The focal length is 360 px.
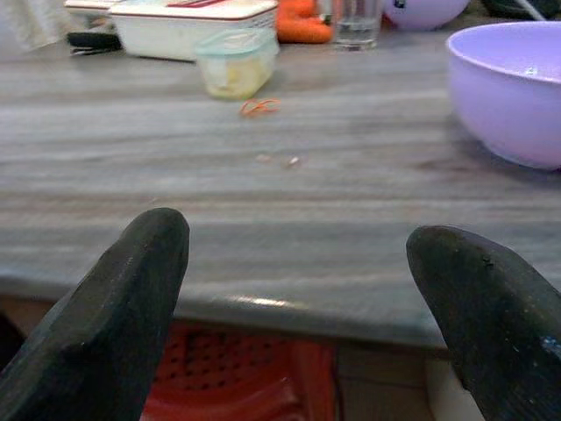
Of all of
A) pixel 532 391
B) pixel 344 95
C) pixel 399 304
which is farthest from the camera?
pixel 344 95

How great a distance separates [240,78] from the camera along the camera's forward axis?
0.327 metres

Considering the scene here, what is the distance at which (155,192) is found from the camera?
20.8 centimetres

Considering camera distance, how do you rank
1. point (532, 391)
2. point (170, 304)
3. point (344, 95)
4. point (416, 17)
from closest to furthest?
point (532, 391)
point (170, 304)
point (344, 95)
point (416, 17)

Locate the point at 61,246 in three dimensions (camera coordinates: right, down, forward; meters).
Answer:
(-0.110, 0.020, 0.174)

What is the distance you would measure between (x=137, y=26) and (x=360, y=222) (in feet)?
1.421

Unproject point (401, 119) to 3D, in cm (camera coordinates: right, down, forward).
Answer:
(9.0, -6.7, 27.5)

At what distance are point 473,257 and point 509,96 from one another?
15.6 centimetres

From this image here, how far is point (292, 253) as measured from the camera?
0.544 feet

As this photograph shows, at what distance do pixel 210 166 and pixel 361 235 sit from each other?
11.0 cm

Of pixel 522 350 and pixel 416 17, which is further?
pixel 416 17

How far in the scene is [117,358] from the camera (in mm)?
60

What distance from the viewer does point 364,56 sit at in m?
0.419

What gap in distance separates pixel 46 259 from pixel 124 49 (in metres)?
0.424

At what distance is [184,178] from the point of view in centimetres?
22.0

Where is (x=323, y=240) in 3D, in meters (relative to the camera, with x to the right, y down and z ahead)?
(0.019, 0.016, 0.171)

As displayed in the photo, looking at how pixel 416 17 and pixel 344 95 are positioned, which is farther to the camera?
pixel 416 17

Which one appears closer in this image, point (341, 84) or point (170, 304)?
point (170, 304)

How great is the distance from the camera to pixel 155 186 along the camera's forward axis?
214mm

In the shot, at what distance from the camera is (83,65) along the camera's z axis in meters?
0.434

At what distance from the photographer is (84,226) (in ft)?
0.610

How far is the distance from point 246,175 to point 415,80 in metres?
0.222

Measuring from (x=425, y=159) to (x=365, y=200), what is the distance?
6.2cm
